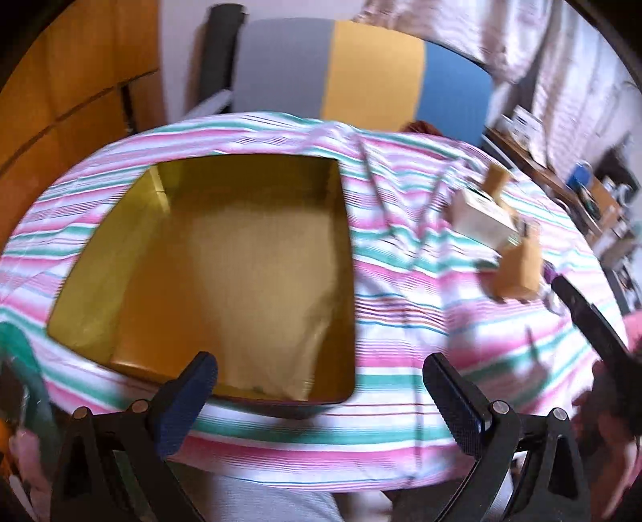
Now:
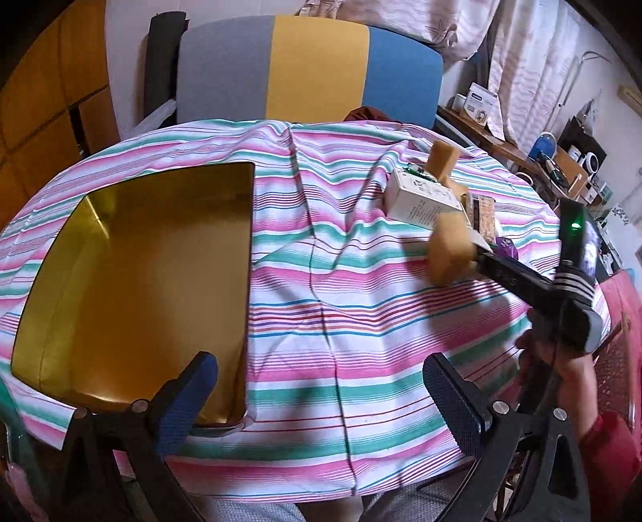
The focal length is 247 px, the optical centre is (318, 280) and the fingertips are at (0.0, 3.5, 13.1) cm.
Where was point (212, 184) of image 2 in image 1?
[289, 174]
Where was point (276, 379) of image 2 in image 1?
[361, 365]
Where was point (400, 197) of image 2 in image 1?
[465, 212]
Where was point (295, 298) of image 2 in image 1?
[380, 291]
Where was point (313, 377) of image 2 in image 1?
[395, 365]
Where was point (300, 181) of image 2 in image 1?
[375, 184]
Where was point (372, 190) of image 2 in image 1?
[438, 203]
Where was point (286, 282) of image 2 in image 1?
[370, 275]
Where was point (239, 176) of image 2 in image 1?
[321, 170]
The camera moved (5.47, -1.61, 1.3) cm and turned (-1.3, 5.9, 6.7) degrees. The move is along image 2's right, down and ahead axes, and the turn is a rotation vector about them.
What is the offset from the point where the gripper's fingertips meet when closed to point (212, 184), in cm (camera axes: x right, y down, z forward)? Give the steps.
In image 1: (289, 174)
Lens distortion: too large to triangulate
Depth ≈ 28.0 cm
Right of the camera ≈ -13.8 cm
Down from the camera ≈ -12.4 cm
Offset = (right, down, depth) - fingertips = (-13.8, -12.4, 28.0) - (0.0, 3.5, 13.1) = (-13.8, -15.9, 14.9) cm
Between the fingers? no
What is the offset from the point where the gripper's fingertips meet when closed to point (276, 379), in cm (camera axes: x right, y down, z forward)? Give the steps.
In image 1: (361, 365)
Lens distortion: too large to triangulate
Depth ≈ 17.9 cm
Right of the camera ≈ -3.3 cm
Down from the camera ≈ 7.7 cm
Offset = (right, down, depth) - fingertips = (-3.3, 7.7, 17.9) - (0.0, 3.5, 13.1) = (-3.3, 4.2, 4.8) cm
Between the fingers? no
